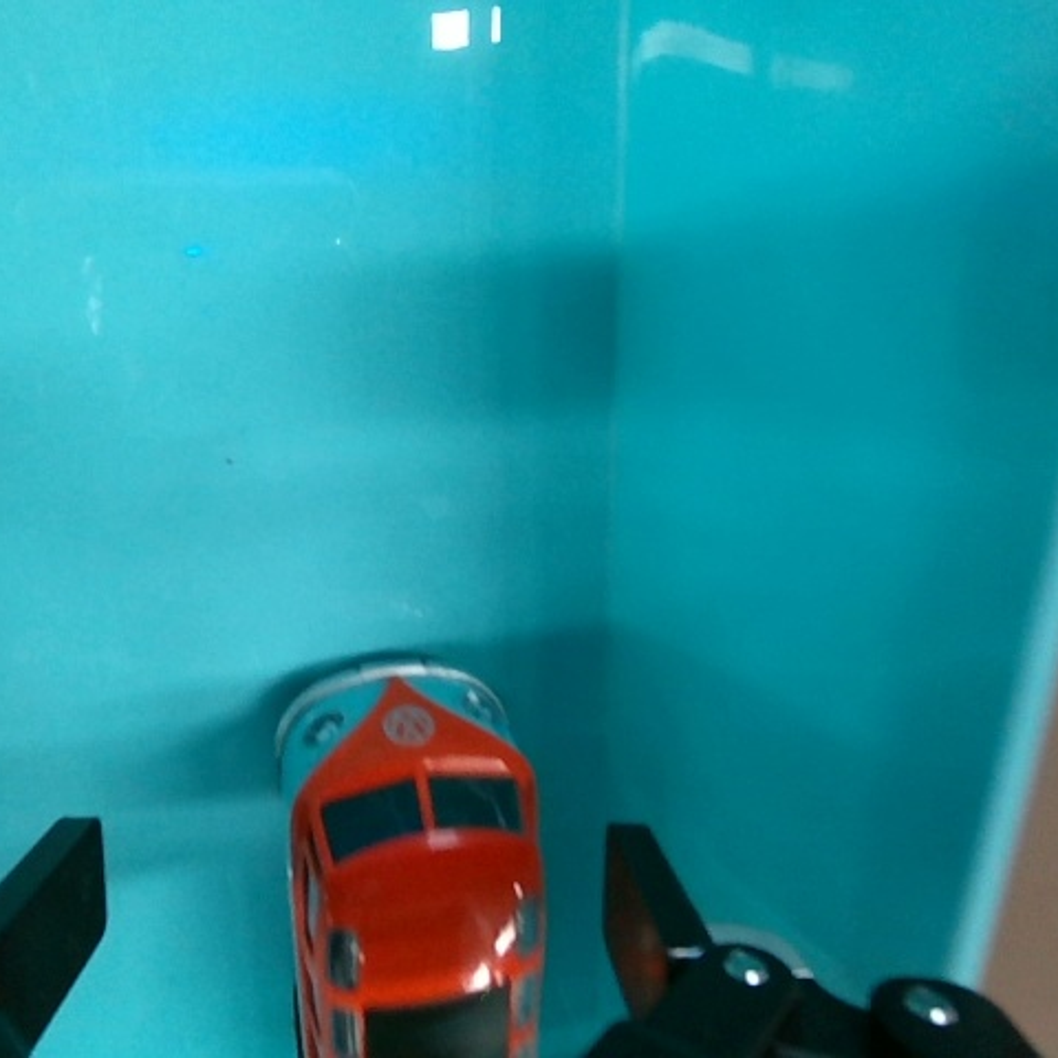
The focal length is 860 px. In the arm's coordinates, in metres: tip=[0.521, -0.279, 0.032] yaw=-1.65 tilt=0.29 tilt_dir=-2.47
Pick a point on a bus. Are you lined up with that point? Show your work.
Bus: pixel (413, 882)
Spot straight below the gripper: (361, 843)
Gap right in the picture ≈ 0.007 m
Gap up in the picture ≈ 0.004 m
Picture right, in the arm's axes = (cos(yaw), sin(yaw)) = (cos(-1.65), sin(-1.65)) = (-0.079, -0.997)
Picture up, in the arm's axes = (-sin(yaw), cos(yaw)) = (0.997, -0.079)
Move = gap right × picture right + gap up × picture up = 0.007 × (-0.079, -0.997) + 0.004 × (0.997, -0.079) = (0.003, -0.007) m
Target = tip + move = (0.521, -0.279) + (0.003, -0.007) = (0.524, -0.286) m
Distance to move = √(0.003² + (-0.007)²) = 0.008 m
Lined up (within 0.02 m)? 0.008 < 0.02, so yes
